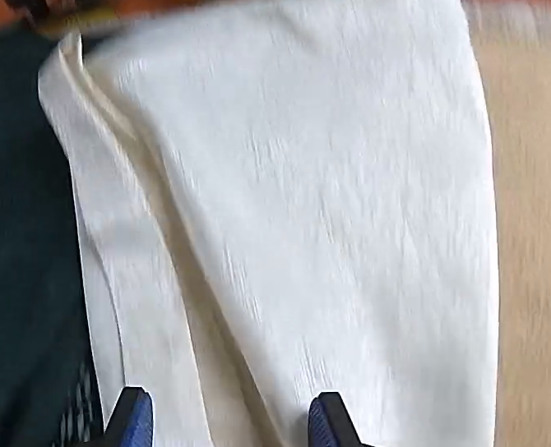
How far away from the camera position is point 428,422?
125 mm

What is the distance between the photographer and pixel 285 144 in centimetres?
16.3

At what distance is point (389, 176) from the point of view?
156 mm

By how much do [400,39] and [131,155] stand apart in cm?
10.6

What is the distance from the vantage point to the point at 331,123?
0.166 metres

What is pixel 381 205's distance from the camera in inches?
5.99

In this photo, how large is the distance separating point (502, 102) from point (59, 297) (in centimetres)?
18.1

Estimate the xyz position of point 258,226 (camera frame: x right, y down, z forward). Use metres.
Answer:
(-0.005, 0.001, 0.149)

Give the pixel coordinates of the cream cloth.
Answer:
(288,216)

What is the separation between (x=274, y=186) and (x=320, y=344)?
2.00 inches

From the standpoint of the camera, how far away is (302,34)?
0.603 ft

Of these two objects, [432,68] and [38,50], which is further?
[38,50]

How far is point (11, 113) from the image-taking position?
232 mm

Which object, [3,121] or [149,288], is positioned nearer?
[149,288]

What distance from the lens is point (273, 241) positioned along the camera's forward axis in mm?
147

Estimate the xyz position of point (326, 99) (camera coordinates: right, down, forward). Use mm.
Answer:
(18, -43, 170)

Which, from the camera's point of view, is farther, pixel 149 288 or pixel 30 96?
pixel 30 96

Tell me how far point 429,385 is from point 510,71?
0.129 metres
